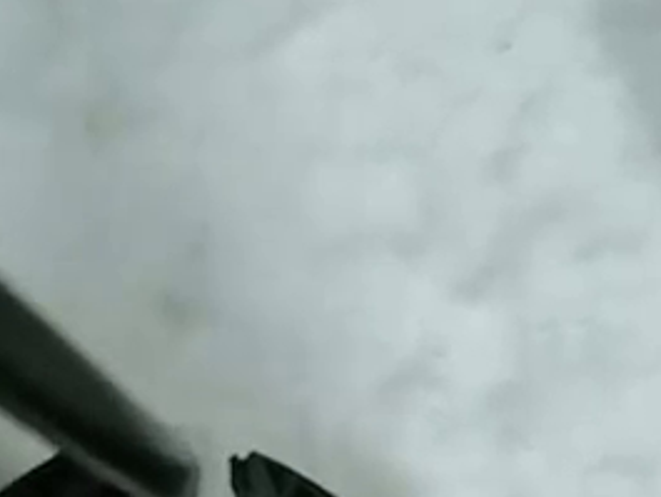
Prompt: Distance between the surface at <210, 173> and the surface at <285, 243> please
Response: 0.6 inches.

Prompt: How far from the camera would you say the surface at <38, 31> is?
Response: 7.0 inches.

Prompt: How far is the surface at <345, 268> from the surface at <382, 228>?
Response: 0.4 inches.

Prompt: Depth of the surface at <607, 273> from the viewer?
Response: 7.1 inches.

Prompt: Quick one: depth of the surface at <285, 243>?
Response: 6.8 inches.

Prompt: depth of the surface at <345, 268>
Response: 6.8 inches.

